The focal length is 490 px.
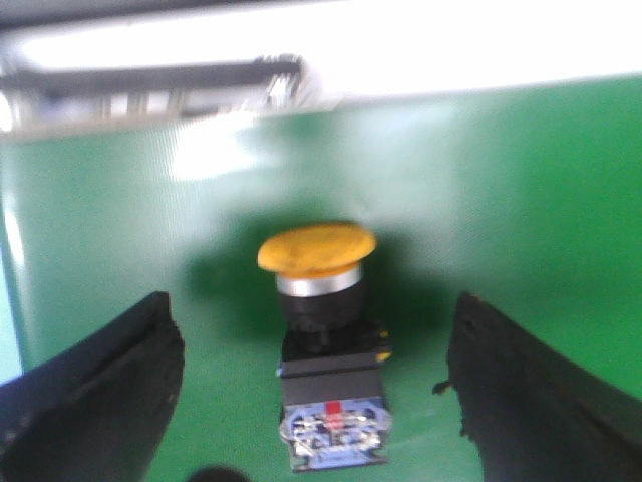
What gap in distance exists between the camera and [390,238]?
0.186 metres

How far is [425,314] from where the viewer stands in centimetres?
18.9

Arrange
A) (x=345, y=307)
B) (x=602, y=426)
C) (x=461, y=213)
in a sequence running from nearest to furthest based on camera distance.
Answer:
(x=602, y=426) < (x=345, y=307) < (x=461, y=213)

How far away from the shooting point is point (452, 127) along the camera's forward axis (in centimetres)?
18.1

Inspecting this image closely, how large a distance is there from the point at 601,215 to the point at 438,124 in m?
0.070

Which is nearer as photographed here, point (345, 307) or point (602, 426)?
point (602, 426)

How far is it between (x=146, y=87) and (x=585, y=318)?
0.189 m

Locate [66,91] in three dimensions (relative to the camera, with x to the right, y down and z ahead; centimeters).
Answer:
(-9.6, -4.8, 18.7)

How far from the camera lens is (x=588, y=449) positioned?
70 mm

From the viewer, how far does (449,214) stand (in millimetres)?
185

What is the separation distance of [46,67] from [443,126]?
0.152 metres

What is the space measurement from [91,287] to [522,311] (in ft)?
0.540

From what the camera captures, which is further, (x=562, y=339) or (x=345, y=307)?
(x=562, y=339)

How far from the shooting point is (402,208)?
185 millimetres

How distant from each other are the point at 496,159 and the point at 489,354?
0.331ft

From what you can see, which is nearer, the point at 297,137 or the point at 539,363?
the point at 539,363

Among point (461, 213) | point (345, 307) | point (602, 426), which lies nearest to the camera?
point (602, 426)

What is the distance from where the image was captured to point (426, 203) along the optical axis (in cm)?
18.4

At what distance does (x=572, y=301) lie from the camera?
189mm

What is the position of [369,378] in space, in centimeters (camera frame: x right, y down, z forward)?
(1.5, 5.0, 15.5)

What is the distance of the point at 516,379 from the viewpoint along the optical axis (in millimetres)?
89

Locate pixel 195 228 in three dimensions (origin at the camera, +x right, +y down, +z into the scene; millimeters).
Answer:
(-48, 4, 186)

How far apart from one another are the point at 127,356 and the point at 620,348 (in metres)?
0.183
